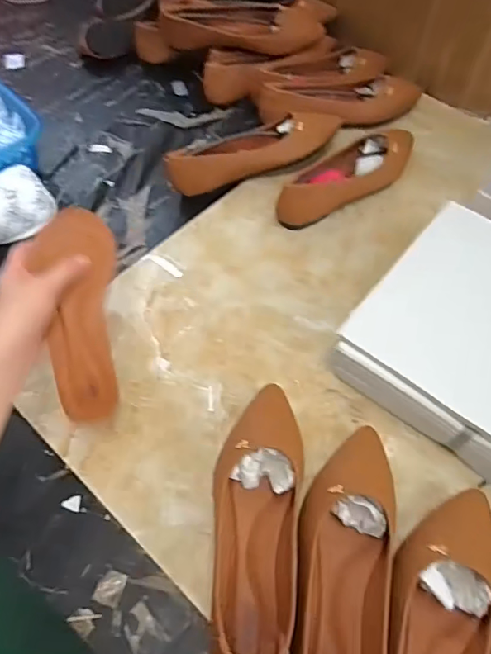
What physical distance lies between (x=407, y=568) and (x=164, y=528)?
224 mm

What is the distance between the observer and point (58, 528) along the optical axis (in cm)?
47.3

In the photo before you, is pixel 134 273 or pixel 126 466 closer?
pixel 126 466

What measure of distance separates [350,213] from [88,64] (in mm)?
577

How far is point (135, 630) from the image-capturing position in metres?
0.432

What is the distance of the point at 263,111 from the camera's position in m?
0.736

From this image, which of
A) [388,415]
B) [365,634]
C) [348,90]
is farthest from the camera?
[348,90]

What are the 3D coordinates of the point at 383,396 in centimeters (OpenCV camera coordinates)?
(15.0, 7.6, 53.3)

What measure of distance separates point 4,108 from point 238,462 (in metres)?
0.620

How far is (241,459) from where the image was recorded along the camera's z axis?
0.469 meters

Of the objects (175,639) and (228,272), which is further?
(228,272)

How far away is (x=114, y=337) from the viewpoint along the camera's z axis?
574 mm

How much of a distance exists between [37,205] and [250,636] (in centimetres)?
54.8

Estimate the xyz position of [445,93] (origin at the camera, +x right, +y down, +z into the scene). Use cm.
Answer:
(35.0, -41.0, 86.1)

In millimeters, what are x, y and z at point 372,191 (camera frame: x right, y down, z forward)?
(178, -191, 689)

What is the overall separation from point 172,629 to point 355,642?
0.160 meters

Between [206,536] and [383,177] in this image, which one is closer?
[206,536]

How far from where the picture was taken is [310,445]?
514 millimetres

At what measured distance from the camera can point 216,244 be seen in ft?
2.103

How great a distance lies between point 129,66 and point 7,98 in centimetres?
25.5

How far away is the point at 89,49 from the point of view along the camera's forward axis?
87.8 cm

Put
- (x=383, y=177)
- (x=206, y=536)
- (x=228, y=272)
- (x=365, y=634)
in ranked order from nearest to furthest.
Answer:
1. (x=365, y=634)
2. (x=206, y=536)
3. (x=228, y=272)
4. (x=383, y=177)

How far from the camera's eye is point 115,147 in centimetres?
77.5
